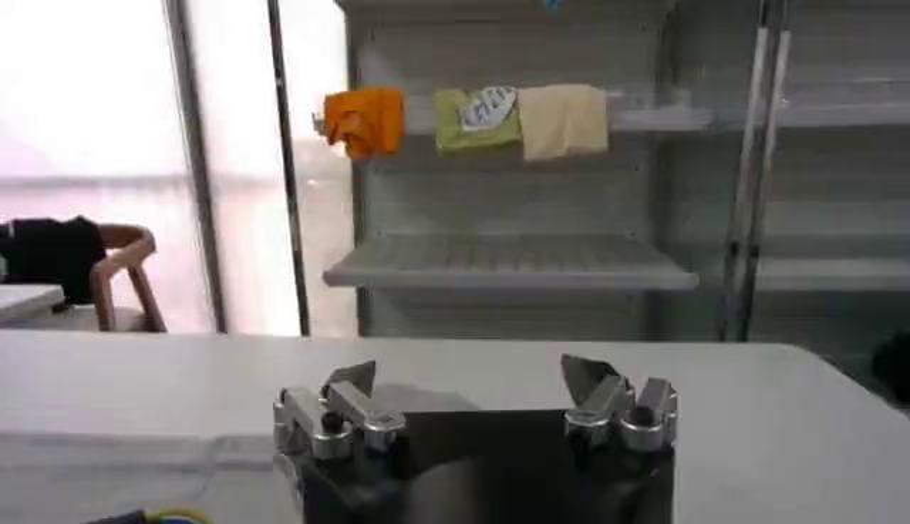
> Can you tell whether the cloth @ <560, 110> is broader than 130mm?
Yes
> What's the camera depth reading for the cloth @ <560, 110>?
About 1034mm
